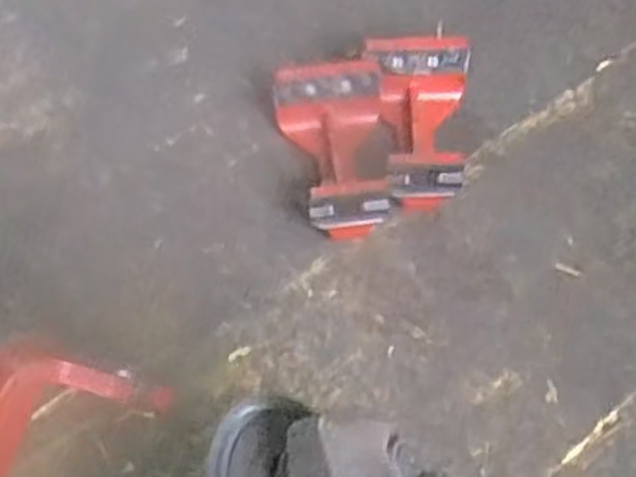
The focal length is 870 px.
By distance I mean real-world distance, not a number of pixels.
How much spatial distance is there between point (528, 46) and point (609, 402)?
42.6cm

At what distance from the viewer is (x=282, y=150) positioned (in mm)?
895

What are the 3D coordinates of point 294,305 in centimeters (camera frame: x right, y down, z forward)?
(-2.2, 6.1, 79.6)

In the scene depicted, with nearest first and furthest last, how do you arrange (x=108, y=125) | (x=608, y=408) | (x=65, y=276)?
(x=608, y=408) → (x=65, y=276) → (x=108, y=125)

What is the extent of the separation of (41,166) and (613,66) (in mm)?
624

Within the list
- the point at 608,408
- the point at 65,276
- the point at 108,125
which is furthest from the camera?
the point at 108,125

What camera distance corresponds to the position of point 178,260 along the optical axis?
0.829 metres

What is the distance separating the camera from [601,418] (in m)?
0.731

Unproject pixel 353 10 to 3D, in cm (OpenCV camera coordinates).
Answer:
(4.3, -27.5, 105.2)

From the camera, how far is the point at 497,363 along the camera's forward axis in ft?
2.499

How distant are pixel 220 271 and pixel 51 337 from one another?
163mm

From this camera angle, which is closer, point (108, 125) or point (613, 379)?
point (613, 379)

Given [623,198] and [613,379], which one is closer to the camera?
[613,379]

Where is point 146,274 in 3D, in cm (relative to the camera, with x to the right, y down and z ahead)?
(-16.3, 3.4, 82.3)

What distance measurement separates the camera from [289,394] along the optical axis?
0.747 meters

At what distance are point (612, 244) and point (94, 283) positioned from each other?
19.27 inches

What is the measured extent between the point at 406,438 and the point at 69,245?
37.4 centimetres

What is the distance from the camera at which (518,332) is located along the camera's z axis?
0.780 m

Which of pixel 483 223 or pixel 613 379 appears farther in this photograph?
pixel 483 223

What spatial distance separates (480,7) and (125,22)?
16.30 inches

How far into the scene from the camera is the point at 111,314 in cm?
80.0

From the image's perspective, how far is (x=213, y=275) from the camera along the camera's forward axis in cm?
81.6

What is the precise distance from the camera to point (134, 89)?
3.150ft
